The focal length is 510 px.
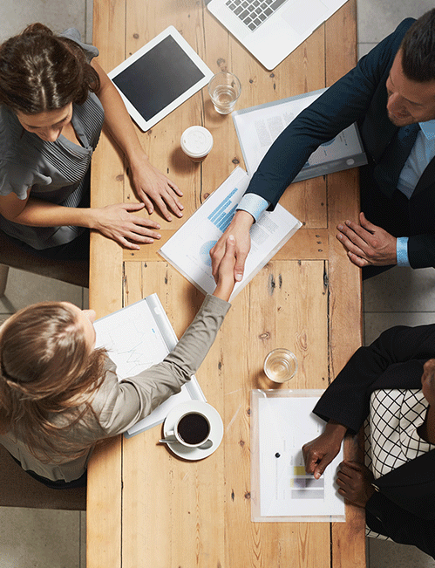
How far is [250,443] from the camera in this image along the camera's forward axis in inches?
53.5

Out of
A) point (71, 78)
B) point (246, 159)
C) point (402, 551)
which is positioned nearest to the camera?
point (71, 78)

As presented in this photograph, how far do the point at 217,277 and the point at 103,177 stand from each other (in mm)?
485

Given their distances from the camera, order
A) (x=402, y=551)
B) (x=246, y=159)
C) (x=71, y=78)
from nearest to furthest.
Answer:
(x=71, y=78) < (x=246, y=159) < (x=402, y=551)

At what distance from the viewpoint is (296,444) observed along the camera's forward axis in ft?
4.48

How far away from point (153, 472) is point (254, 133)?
1016 mm

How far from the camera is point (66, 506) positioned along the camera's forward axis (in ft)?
5.24

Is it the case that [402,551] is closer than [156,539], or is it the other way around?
[156,539]

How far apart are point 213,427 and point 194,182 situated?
70 cm

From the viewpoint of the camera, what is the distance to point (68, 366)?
3.62 ft

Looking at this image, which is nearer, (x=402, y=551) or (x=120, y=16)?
(x=120, y=16)

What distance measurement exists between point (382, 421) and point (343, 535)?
31 centimetres

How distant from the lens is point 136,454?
1357 millimetres

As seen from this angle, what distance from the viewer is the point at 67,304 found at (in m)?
1.17

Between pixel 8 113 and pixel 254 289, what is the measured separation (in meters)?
0.80

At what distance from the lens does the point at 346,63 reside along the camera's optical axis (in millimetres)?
1563

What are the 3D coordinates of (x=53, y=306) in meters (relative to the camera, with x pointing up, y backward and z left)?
(-0.05, -1.12, 0.36)

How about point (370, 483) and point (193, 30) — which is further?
point (193, 30)

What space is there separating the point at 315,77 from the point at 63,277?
1106 millimetres

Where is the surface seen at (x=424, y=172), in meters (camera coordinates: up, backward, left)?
(0.33, -1.47, -0.61)

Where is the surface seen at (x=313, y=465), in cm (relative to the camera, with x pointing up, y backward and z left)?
(-47, -132, -25)

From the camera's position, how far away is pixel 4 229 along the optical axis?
66.2 inches

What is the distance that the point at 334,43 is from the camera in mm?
1569
